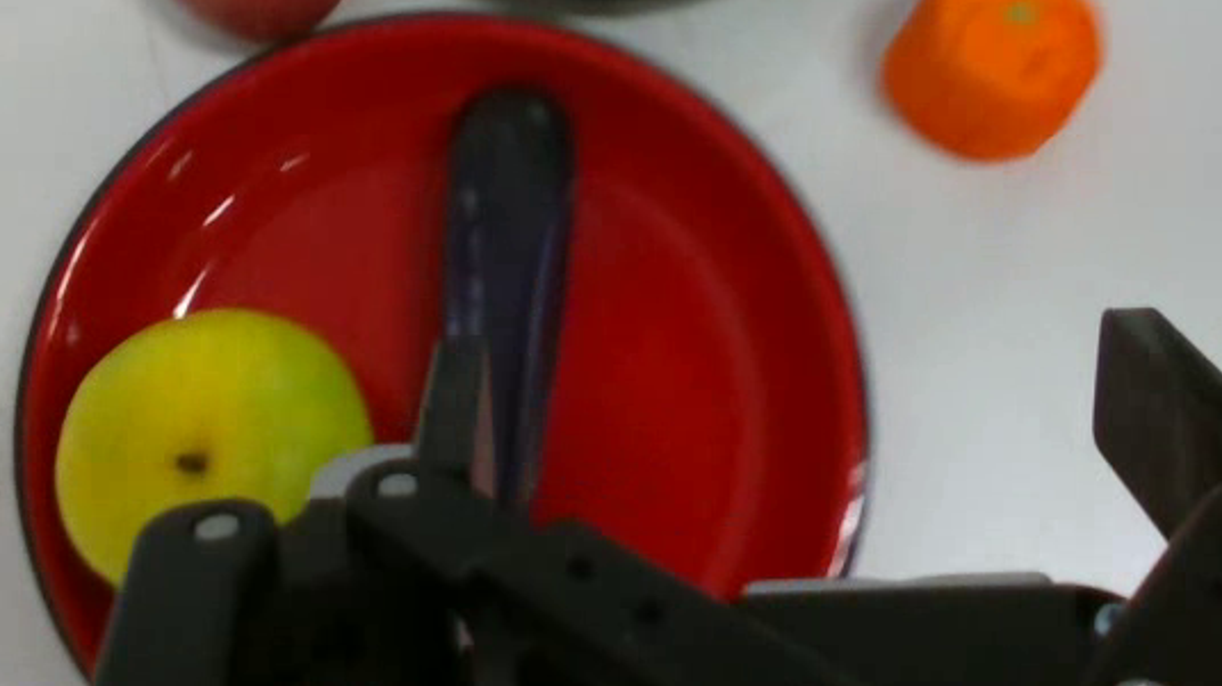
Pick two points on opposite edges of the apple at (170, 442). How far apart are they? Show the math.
True span ≈ 8.1 cm
Edge pixels: (55, 490), (350, 369)
Apparent span = √((350 - 55)² + (490 - 369)²) = 319 px
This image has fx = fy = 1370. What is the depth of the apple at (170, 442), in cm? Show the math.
Distance from the camera = focal length × true span / apparent span = 1370 × 8.1 / 319 = 34.8 cm
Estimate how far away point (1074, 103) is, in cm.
40.6
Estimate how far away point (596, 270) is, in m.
0.428
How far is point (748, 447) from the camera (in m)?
0.411
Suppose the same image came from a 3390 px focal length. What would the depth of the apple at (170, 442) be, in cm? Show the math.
Distance from the camera = focal length × true span / apparent span = 3390 × 8.1 / 319 = 86.1 cm
